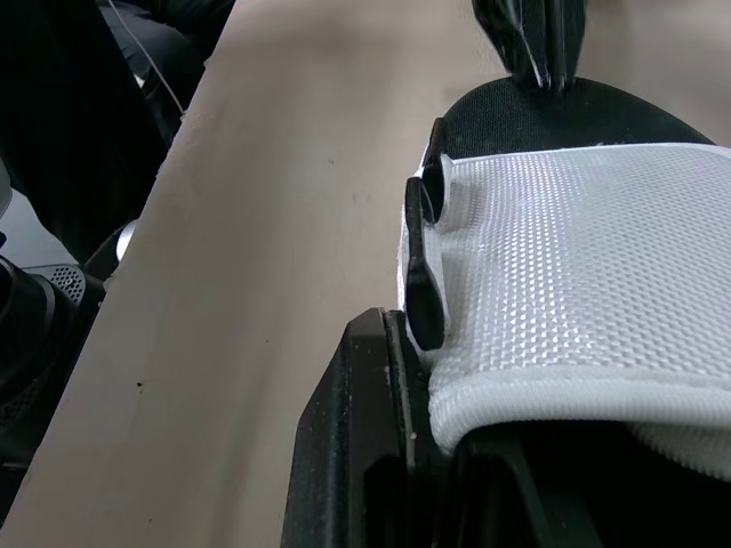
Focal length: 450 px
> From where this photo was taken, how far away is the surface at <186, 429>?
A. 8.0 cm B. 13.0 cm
B
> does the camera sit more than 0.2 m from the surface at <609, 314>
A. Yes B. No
B
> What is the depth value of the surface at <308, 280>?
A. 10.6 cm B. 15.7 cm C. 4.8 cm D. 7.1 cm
B
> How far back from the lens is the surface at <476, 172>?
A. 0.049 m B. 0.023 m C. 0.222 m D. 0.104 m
D
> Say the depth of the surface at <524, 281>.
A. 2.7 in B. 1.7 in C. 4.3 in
A
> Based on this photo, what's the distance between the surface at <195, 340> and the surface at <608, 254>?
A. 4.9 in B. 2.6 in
A
